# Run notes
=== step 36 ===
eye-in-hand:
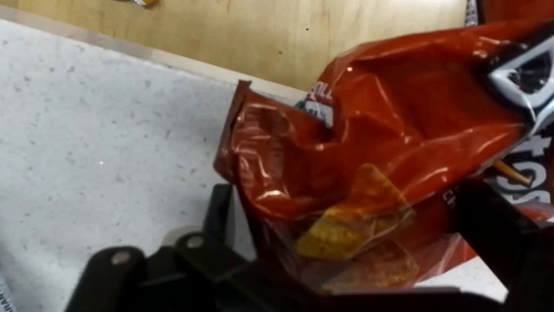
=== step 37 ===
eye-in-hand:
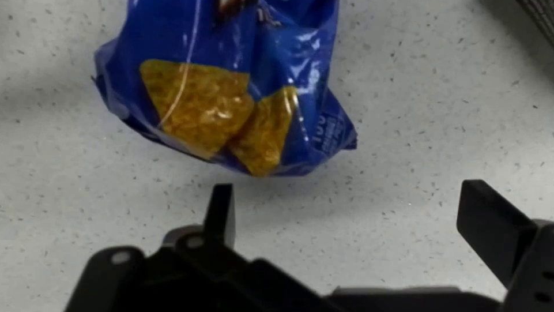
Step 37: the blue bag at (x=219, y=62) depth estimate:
5.1 inches
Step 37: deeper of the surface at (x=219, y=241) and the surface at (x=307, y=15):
The surface at (x=307, y=15)
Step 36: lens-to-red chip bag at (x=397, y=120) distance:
4.8 inches
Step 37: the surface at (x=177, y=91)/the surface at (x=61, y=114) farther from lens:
The surface at (x=61, y=114)
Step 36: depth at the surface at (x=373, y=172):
4.9 inches
